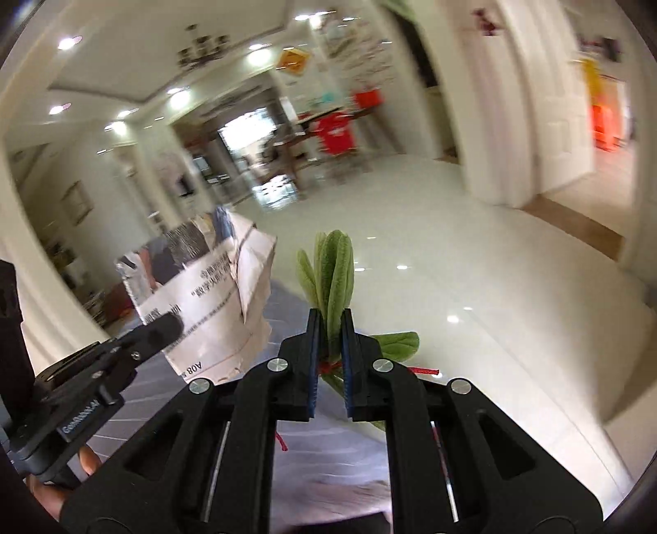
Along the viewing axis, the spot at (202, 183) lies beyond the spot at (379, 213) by 6 feet.
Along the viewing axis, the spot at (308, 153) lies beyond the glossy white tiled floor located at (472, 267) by 10 feet.
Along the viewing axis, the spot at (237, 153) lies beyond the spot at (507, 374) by 12 feet.
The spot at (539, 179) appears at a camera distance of 4 feet.
